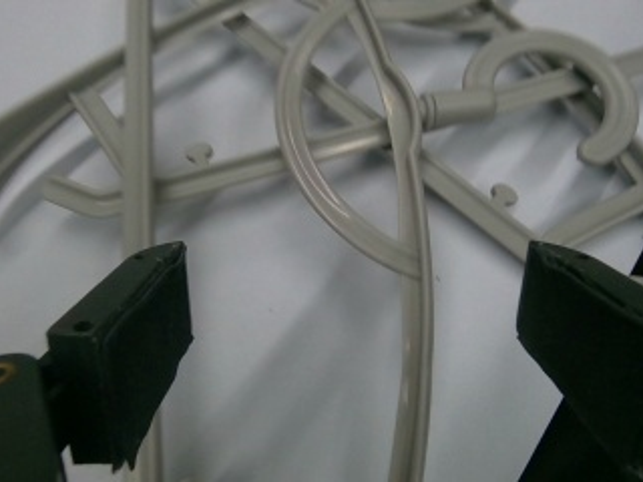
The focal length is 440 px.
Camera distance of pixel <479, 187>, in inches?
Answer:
The camera is 7.1 inches from pixel <479, 187>.
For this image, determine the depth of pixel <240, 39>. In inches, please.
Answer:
8.5 inches from the camera.
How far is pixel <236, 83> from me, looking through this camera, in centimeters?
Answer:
That's 20.4 centimeters.
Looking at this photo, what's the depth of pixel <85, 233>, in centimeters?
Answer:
About 17.2 centimeters.
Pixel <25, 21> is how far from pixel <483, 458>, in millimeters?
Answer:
Looks like 290 millimeters.
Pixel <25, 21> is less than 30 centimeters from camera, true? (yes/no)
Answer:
yes
